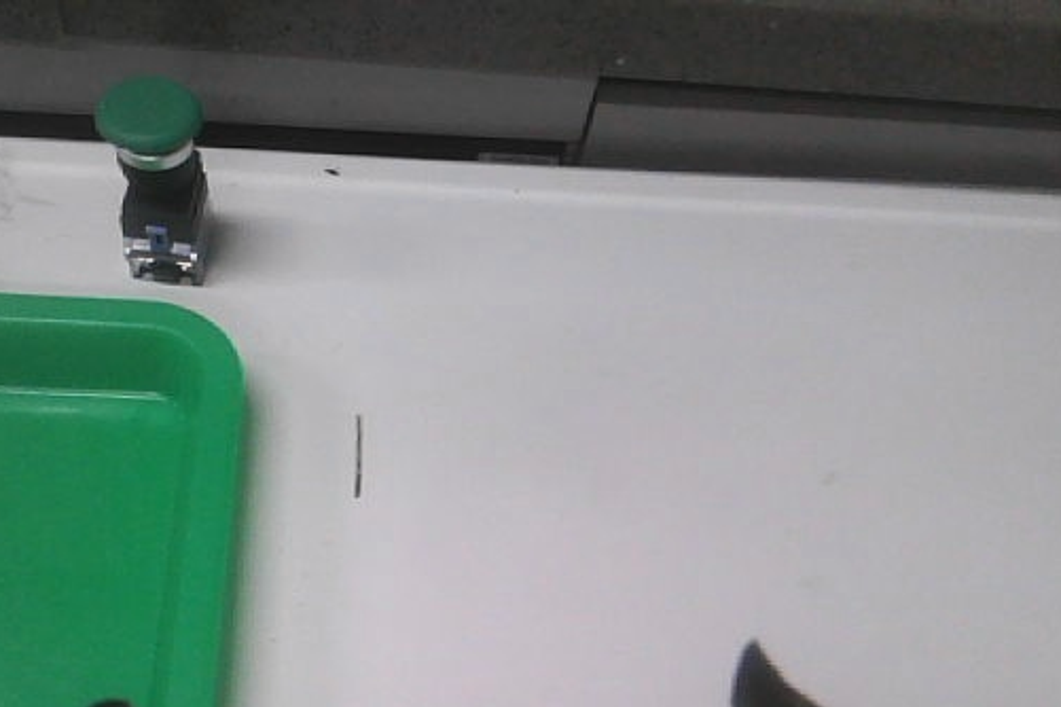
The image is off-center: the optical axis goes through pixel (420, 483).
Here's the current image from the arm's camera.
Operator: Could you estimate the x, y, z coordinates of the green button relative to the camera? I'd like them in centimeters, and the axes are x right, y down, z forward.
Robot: (-9.9, -13.3, 37.9)
